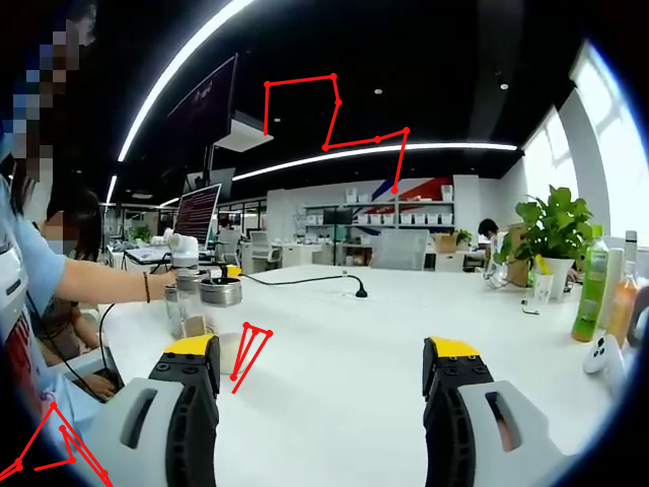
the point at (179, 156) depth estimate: 69.8 cm
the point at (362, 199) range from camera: 551.4 cm
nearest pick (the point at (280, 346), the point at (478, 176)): The point at (280, 346)
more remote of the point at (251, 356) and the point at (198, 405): The point at (251, 356)
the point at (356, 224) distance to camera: 556.2 cm
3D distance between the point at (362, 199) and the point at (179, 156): 515.7 cm
